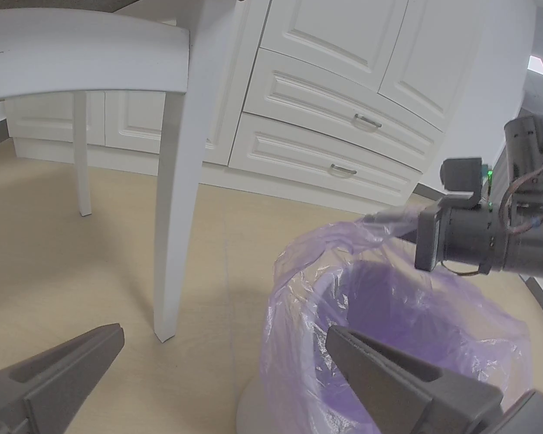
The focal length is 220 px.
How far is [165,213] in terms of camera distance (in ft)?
0.560

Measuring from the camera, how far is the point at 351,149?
0.751 meters

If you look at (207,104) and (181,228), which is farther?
(181,228)

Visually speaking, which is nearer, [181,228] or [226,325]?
[181,228]

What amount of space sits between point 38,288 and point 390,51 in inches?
41.86

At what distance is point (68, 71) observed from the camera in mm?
60

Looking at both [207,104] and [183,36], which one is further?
[207,104]

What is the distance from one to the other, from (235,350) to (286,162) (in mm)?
575

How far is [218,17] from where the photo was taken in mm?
103

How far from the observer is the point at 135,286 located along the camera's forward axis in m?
0.350

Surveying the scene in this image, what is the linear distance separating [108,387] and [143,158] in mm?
626

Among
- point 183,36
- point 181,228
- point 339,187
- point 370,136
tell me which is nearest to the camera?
point 183,36

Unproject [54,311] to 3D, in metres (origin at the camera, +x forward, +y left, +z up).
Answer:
(0.241, 0.344, -0.159)

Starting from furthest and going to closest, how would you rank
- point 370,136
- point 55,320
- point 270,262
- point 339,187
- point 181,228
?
point 339,187 → point 370,136 → point 270,262 → point 55,320 → point 181,228

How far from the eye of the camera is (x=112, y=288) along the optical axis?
327 millimetres

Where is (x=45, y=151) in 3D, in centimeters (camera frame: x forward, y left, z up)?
(49.8, 74.4, 23.0)

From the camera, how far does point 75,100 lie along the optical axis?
28.1 centimetres

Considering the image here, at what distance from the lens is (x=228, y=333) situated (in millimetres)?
357

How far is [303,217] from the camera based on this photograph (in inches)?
30.37

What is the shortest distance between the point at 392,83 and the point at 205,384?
2.993 feet

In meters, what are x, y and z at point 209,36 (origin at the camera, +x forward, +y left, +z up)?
(0.107, 0.031, 0.107)

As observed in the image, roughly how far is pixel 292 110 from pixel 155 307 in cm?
60.9

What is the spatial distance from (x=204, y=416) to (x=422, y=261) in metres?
0.323
